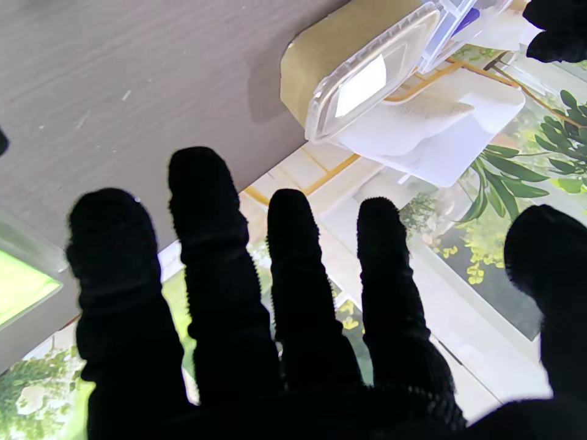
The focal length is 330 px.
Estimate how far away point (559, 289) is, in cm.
6.7
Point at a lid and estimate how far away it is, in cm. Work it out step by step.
Position in the image: (391, 49)
Opposite edges: (305, 125), (436, 24)
Size in pixels = sqrt((436 - 305)**2 + (125 - 24)**2) = 165 px
Physical size ~ 17.4 cm
Distance = focal length * physical size / size in pixels = 330 * 17.4 / 165 = 34.8 cm
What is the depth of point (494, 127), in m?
0.56
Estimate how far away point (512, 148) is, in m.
0.54
